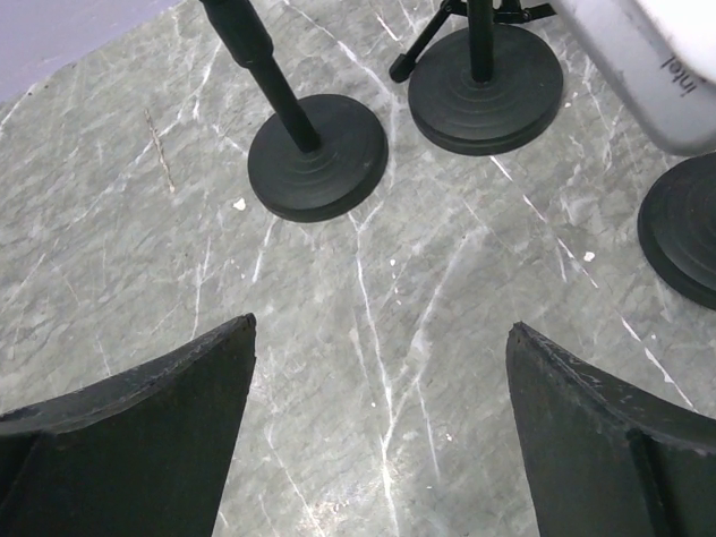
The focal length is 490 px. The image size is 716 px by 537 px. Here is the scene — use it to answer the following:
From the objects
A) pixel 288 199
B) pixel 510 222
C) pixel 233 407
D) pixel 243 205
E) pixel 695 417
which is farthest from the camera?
pixel 243 205

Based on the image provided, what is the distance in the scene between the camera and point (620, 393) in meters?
0.086

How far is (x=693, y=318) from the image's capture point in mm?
268

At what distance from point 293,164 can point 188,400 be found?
0.284 m

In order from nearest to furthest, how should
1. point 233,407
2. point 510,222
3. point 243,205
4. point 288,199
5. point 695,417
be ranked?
1. point 695,417
2. point 233,407
3. point 510,222
4. point 288,199
5. point 243,205

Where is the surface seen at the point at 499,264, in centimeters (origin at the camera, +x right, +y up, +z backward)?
(9.3, 0.3, -31.5)

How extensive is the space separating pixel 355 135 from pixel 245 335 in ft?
0.843

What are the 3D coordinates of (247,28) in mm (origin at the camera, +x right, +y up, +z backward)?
(-59, 130, -270)

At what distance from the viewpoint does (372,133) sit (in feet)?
1.205

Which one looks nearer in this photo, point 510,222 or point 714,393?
point 714,393

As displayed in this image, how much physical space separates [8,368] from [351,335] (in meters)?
0.271

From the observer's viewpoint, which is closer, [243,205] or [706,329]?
[706,329]

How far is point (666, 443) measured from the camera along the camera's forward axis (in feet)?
0.190

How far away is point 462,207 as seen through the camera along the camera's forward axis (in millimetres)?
337

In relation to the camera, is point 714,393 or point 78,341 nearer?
point 714,393

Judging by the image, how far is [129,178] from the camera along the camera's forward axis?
0.437 meters

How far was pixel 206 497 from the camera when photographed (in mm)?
115

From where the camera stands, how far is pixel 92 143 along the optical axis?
1.531 feet

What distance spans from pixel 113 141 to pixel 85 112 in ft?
0.186

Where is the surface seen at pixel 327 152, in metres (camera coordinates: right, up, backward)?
(-0.021, 0.086, -0.365)

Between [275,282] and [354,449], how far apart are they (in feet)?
0.421

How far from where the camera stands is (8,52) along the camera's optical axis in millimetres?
495

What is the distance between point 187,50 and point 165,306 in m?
0.262
